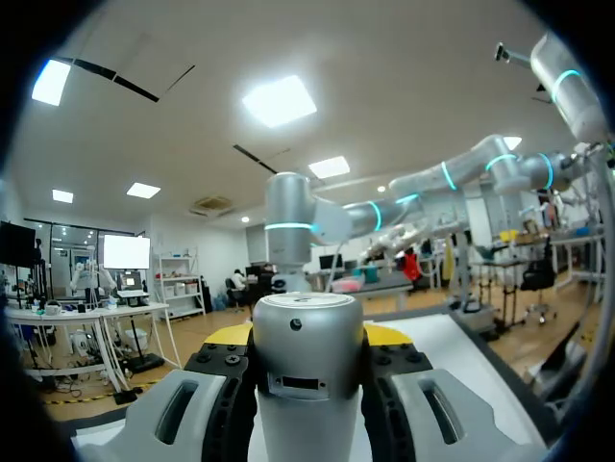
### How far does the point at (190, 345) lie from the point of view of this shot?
About 225.6 centimetres.

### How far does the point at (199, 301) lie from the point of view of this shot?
About 444.1 centimetres.

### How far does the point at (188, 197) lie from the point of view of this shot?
About 360.6 centimetres.

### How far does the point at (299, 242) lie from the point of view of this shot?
About 39.4 centimetres.

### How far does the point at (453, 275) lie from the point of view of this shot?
About 177.4 centimetres.

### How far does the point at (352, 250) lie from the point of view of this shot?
About 541.4 centimetres.

